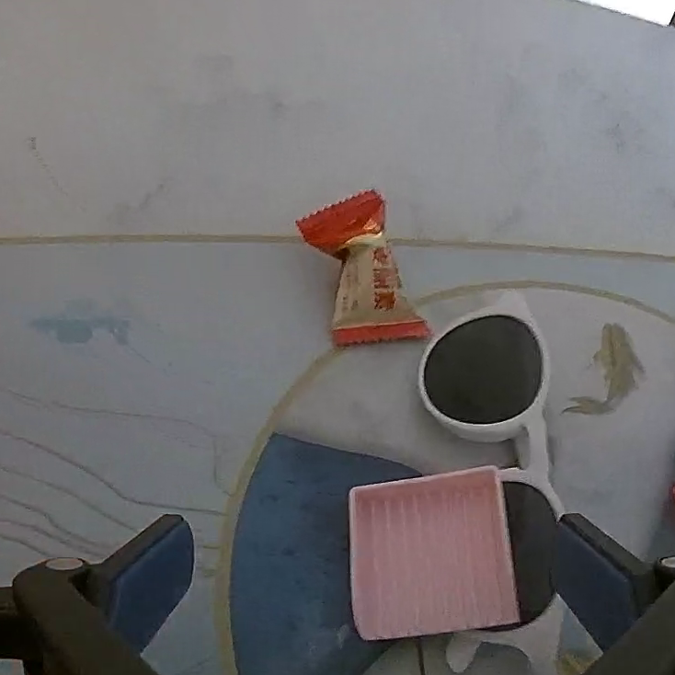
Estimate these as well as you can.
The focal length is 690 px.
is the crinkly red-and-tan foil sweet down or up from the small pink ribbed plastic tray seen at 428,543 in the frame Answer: up
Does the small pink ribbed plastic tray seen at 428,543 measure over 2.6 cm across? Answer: yes
